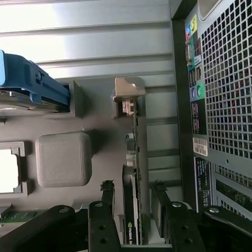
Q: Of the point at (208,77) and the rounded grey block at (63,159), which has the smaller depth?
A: It's the rounded grey block at (63,159).
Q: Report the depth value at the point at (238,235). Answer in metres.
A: Around 0.086 m.
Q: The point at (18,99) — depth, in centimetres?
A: Close to 11.9 cm.
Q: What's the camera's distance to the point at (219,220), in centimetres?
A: It's roughly 9.3 cm from the lens.
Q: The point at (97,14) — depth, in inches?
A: The point at (97,14) sits about 10.1 in away.
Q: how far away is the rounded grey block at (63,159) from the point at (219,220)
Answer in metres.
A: That's roughly 0.082 m.
